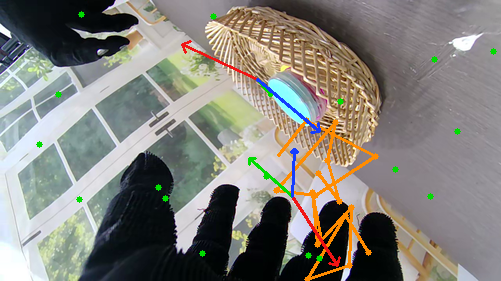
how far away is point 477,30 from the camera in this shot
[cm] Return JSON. {"value_cm": 13.8}
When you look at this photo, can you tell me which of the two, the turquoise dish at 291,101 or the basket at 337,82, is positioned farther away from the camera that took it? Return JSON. {"value": "turquoise dish"}
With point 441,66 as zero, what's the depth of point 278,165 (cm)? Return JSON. {"value_cm": 39.9}
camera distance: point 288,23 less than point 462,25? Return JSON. {"value": false}
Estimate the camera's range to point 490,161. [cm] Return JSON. {"value_cm": 19.9}
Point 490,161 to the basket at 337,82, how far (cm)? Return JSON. {"value_cm": 16.3}
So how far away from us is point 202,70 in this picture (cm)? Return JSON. {"value_cm": 74.1}
